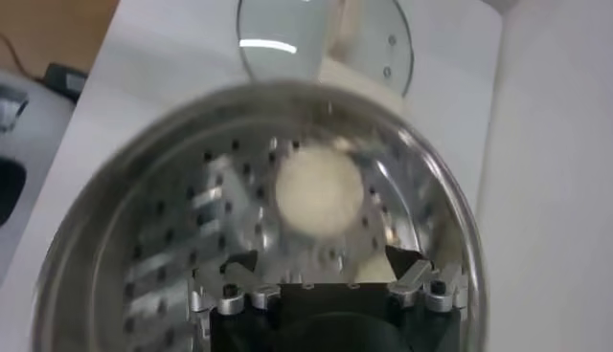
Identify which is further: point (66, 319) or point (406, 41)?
point (406, 41)

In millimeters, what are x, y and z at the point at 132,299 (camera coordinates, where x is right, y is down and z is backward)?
(-134, 90, -237)

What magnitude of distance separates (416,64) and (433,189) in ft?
1.091

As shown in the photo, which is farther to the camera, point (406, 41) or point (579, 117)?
point (406, 41)

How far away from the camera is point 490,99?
22.17 inches

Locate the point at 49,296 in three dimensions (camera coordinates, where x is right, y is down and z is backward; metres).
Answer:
(-0.140, 0.062, -0.168)

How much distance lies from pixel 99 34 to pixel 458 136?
128.0cm

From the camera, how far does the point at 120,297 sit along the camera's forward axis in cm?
23.4

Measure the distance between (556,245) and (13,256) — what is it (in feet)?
2.152

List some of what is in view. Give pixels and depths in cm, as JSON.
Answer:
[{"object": "bun", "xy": [375, 270], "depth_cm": 30.0}]

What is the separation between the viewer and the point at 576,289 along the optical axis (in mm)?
381

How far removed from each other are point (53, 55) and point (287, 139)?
1.266 meters

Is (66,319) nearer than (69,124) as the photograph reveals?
Yes

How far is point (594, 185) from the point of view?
0.394m

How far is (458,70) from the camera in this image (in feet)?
1.803

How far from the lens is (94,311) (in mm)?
217

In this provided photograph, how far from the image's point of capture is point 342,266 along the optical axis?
295mm

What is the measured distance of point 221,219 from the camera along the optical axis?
0.270m
